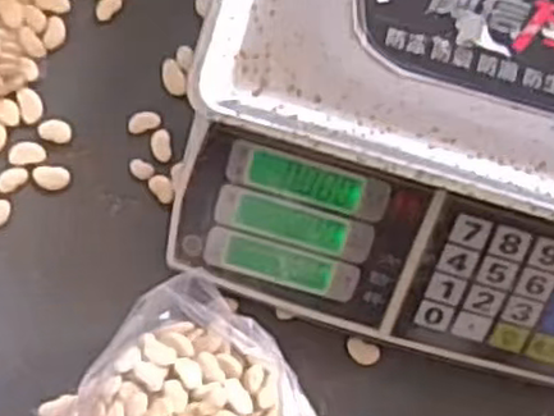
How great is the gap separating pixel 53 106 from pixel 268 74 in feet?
0.605

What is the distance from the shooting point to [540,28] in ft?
1.640

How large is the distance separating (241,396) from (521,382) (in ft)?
0.635

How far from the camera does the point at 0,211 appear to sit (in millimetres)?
603

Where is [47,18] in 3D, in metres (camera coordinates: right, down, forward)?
(-0.157, -0.131, 0.605)

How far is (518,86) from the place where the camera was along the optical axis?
0.500 meters

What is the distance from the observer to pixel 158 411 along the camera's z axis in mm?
555

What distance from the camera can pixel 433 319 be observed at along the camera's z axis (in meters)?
0.574

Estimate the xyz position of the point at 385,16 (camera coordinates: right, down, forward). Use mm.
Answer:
(63, -111, 500)

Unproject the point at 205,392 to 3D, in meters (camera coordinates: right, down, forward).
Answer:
(-0.045, 0.116, 0.561)

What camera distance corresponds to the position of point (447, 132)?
49.9cm

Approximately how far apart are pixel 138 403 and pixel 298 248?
5.42 inches

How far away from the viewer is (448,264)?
0.552m

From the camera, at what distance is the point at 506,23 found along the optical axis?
0.500 meters

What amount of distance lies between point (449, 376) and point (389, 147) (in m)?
0.200

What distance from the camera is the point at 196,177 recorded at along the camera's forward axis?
0.545 metres
